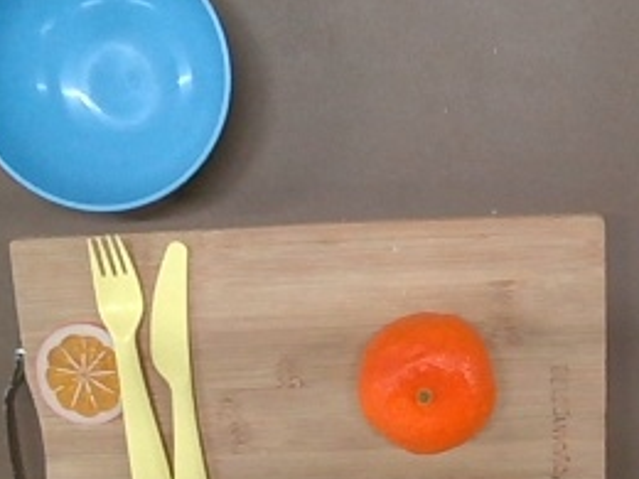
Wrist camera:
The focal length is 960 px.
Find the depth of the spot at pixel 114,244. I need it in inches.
21.3 in

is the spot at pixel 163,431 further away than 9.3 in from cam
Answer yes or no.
yes

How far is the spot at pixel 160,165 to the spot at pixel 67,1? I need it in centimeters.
9.5 cm

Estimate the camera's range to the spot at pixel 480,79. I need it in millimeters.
529 mm

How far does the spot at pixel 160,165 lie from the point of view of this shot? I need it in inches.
20.8 in

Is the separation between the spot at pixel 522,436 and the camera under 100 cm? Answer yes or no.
yes

